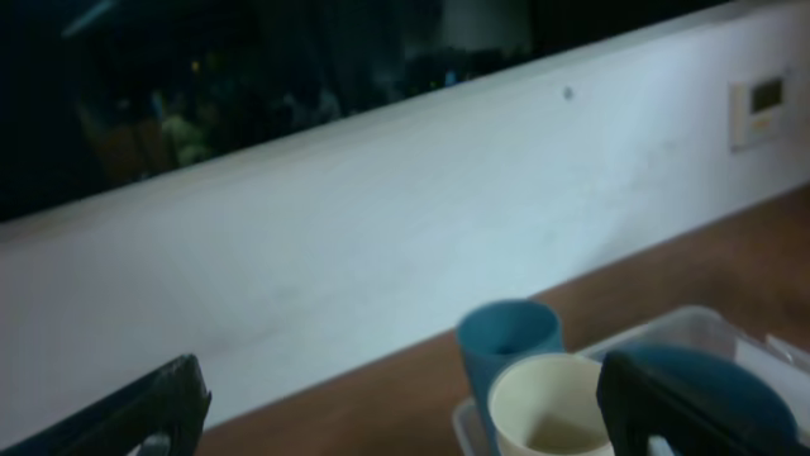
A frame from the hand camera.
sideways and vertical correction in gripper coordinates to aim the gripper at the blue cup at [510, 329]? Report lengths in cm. Move the gripper 10.1 cm to the right and 19.1 cm down.
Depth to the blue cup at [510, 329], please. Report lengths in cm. About 39.8 cm from the camera.
